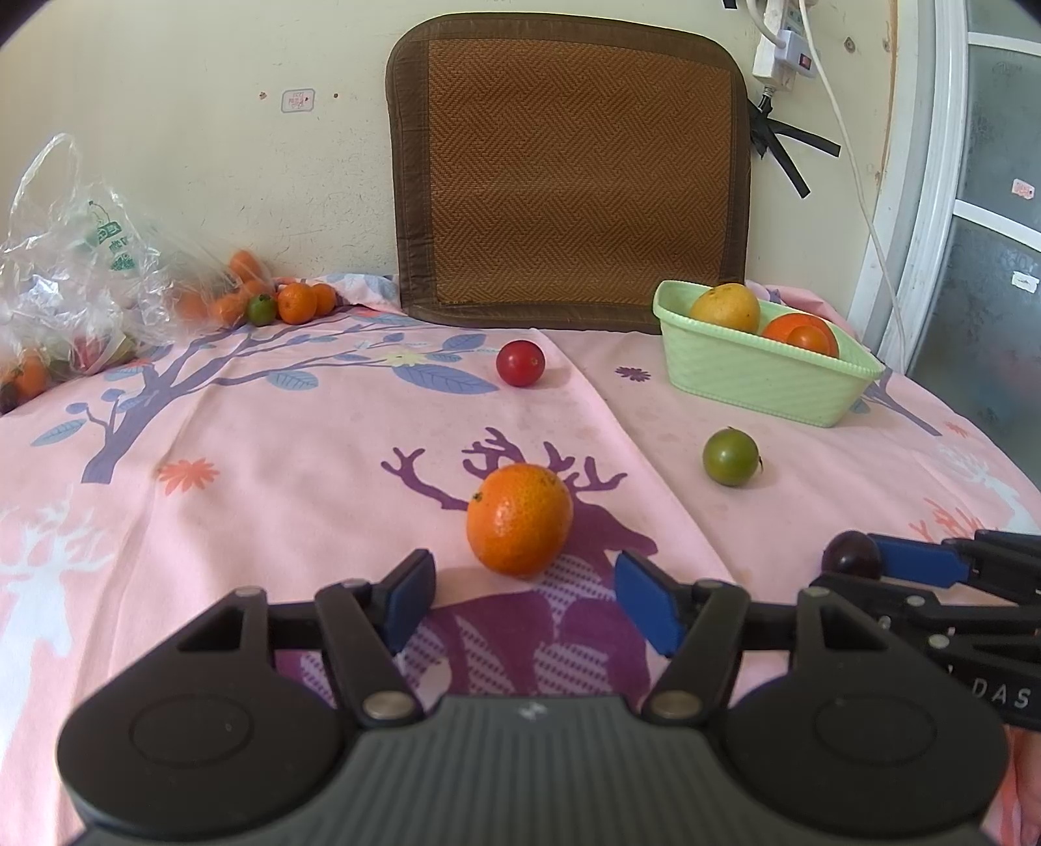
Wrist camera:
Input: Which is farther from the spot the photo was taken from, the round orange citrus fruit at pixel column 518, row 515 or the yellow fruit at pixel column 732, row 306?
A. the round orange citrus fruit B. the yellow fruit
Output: B
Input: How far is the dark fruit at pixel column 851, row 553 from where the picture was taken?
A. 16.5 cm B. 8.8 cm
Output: A
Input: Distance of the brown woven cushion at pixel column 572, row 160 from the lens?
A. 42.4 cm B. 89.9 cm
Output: A
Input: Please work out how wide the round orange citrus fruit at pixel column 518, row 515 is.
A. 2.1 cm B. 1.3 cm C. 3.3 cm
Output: C
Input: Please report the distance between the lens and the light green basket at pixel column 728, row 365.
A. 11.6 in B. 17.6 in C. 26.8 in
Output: A
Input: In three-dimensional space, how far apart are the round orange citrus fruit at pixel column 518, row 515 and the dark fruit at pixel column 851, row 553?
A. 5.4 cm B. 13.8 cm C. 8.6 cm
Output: B
